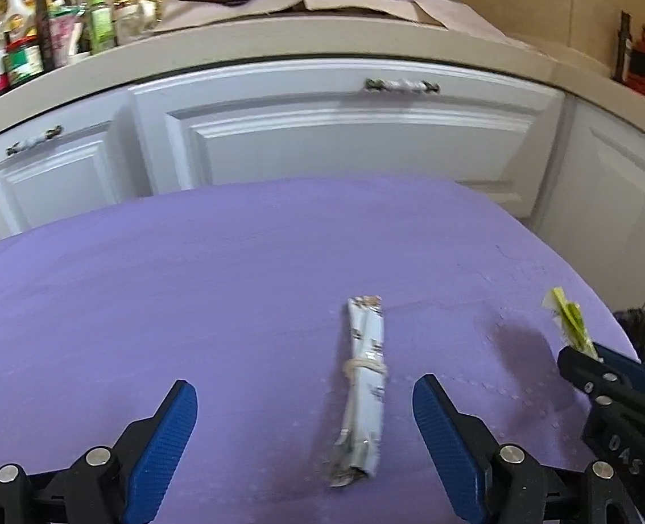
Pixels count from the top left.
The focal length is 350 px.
less depth (point (230, 49) vs point (51, 403)) = point (51, 403)
viewer distance to point (225, 522) (meters) = 0.113
point (413, 31) farther than point (493, 262) by (meters) = 0.204
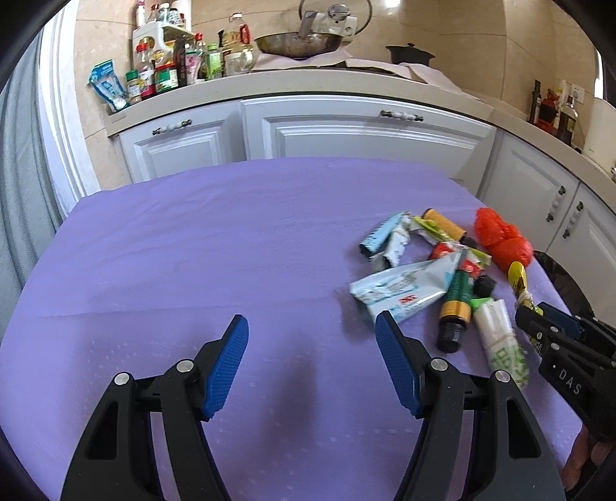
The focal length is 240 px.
less depth (point (368, 114) vs point (158, 383)) = point (158, 383)
viewer distance to point (371, 458) (meters) = 0.095
point (370, 163) farther than point (269, 396) by (meters) = 0.254
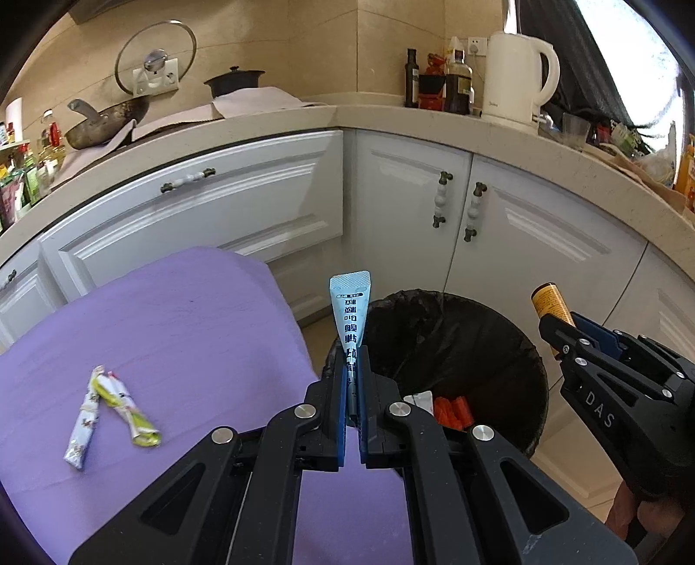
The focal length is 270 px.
less depth (point (154, 171) vs point (308, 74)) = point (154, 171)
viewer distance to point (458, 319) (meters) = 0.369
point (229, 79) farther than point (531, 435) by (meters) = 0.343
